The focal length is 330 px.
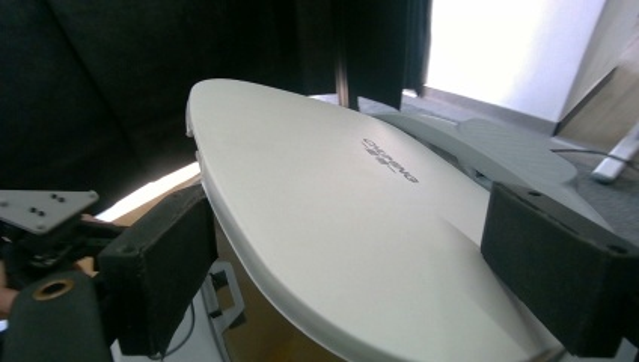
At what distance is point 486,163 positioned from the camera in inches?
6.93

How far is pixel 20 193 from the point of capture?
0.289 meters

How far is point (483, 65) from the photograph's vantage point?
160.0 cm

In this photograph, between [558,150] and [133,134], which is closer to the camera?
[133,134]

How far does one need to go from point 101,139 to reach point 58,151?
5.10 inches

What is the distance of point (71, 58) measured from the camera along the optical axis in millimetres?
982

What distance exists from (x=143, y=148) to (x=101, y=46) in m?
0.376

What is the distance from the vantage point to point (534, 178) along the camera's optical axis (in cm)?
15.8

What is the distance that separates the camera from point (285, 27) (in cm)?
141.9

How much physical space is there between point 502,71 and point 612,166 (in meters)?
0.605

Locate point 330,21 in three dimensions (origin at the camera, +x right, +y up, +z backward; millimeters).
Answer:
(54, 724, -1489)

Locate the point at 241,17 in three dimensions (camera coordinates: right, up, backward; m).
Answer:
(-0.298, 0.633, -1.264)

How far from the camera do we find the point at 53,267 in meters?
0.299

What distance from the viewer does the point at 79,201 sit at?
31.7 cm

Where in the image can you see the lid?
(339, 210)

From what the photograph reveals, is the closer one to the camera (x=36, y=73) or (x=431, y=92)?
(x=36, y=73)

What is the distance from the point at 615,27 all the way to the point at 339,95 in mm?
1247

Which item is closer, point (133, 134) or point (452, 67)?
point (133, 134)
